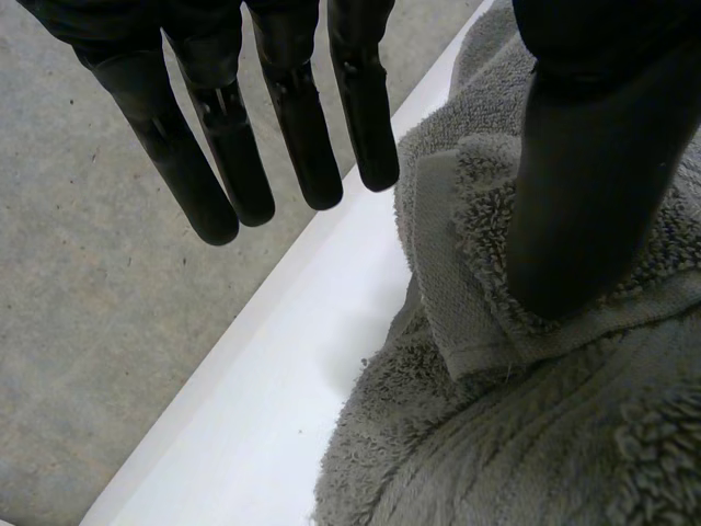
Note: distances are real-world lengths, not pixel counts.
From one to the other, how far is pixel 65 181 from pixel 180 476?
382mm

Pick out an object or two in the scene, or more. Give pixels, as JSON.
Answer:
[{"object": "towel", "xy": [526, 437]}]

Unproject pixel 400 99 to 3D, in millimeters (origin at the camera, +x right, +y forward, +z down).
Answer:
(76, 667, -260)

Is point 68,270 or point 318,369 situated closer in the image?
point 318,369

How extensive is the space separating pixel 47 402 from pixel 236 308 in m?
0.245

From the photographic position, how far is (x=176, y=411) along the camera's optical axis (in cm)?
48.7

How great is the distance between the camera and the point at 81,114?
51.2cm

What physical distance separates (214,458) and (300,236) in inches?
14.16

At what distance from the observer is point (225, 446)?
0.295m

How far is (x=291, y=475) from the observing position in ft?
0.673

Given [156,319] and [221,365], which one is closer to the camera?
[221,365]

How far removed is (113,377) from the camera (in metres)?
0.536

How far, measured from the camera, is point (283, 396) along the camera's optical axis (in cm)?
27.9

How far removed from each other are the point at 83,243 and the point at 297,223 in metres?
0.268

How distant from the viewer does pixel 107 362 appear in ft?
1.749

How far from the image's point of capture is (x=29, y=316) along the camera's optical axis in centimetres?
50.1

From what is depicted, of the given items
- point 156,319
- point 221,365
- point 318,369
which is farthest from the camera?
point 156,319

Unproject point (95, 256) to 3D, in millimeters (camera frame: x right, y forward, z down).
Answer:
(-314, 524, -12)
